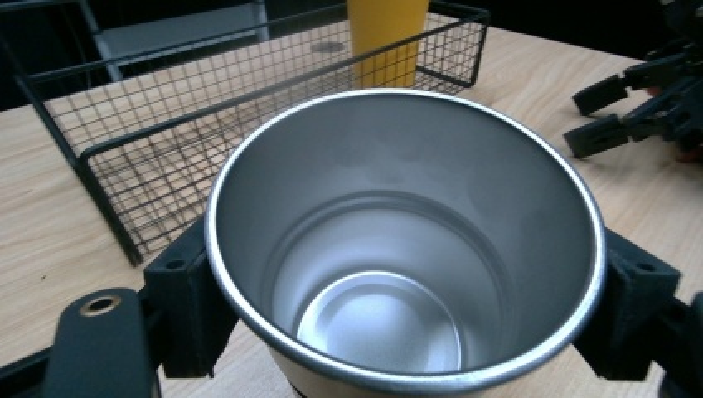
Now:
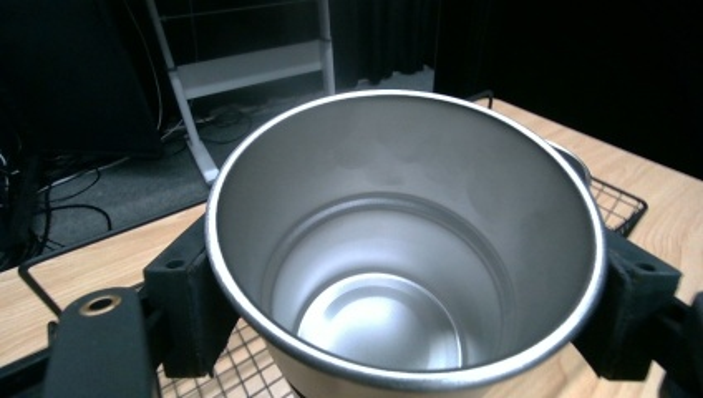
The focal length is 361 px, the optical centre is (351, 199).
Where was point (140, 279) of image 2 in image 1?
[88, 118]
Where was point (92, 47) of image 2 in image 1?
out of view
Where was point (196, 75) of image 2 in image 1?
[125, 38]
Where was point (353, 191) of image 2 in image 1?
moved
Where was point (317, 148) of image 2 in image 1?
moved
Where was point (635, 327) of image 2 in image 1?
on the gripper
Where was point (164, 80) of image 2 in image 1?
[90, 47]
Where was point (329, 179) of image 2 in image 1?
moved
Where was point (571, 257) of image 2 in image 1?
on the gripper
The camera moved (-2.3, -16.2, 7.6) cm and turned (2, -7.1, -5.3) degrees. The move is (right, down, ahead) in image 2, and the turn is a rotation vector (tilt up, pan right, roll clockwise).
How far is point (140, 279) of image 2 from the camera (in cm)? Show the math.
Match in image 1: (88, 118)
Lens distortion: small
Without the rotation = (88, 118) rotated by (-2, 7.1, 5.3) degrees = (160, 117)
Parallax in y = 117 - 279 = -162 px
Pixels from centre = 117 - 199 = -82 px
Depth = (focal length × move down - pixels from centre × move ahead) / parallax = (361 × (-16.2) - (-82) × 7.6) / (-162) = (-5848.2 - (-623.2)) / (-162) = -5225 / (-162) = 32.3 cm
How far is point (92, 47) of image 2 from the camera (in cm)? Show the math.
Match in image 1: out of view, so can't triangulate
Depth by eye ≈ 121.4 cm
